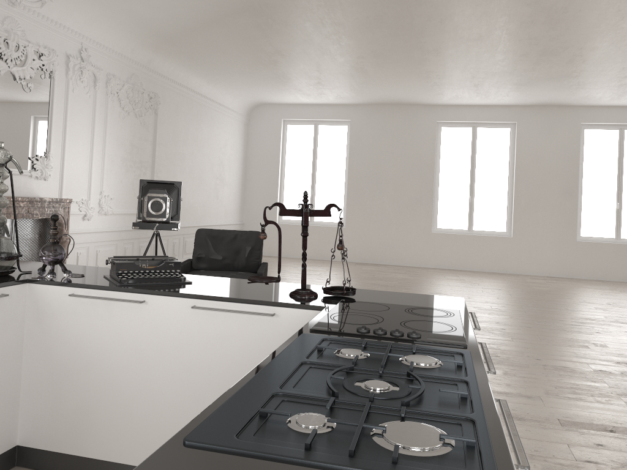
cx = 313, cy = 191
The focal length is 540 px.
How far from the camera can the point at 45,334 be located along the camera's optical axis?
2546 millimetres

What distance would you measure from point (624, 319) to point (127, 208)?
7379 mm

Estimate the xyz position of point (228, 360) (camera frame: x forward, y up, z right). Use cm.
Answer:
(234, -73, -37)

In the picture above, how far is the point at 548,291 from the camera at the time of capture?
9.56 m

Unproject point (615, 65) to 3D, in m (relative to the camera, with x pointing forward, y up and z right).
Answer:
(8.74, 2.04, 4.88)

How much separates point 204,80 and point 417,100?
476 centimetres

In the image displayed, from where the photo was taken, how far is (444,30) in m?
7.50

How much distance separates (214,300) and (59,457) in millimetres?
1067

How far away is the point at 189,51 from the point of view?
916 cm

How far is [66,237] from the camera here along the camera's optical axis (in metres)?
6.52

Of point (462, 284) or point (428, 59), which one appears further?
point (462, 284)

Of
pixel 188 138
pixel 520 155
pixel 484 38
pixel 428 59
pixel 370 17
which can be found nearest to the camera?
pixel 370 17

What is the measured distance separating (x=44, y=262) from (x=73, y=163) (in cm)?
512

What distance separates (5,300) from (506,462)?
2305 millimetres

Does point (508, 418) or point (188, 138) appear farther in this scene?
point (188, 138)

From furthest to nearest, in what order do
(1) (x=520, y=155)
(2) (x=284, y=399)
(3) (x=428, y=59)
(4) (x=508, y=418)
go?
(1) (x=520, y=155), (3) (x=428, y=59), (4) (x=508, y=418), (2) (x=284, y=399)

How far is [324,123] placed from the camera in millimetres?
13486

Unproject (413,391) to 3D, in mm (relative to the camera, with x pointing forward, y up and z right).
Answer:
(1244, -459, 230)

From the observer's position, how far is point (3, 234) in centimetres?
632

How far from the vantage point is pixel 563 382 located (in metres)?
4.31

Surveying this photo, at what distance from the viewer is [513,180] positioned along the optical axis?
12456 millimetres

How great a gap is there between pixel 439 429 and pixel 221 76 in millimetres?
10435

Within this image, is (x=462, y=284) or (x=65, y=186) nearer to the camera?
(x=65, y=186)
